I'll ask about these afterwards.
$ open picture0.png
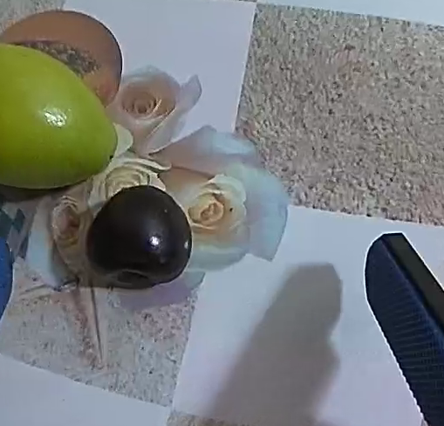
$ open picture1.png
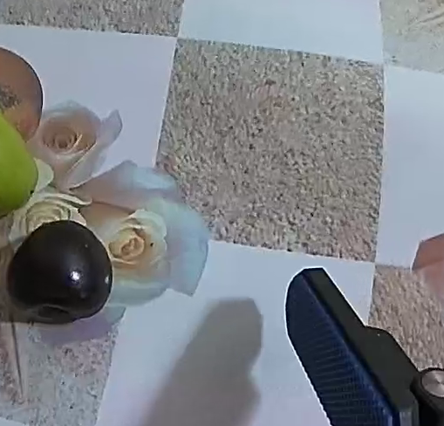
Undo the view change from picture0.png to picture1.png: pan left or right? left
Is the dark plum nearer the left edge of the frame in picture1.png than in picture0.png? yes
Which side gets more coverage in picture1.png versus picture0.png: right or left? right
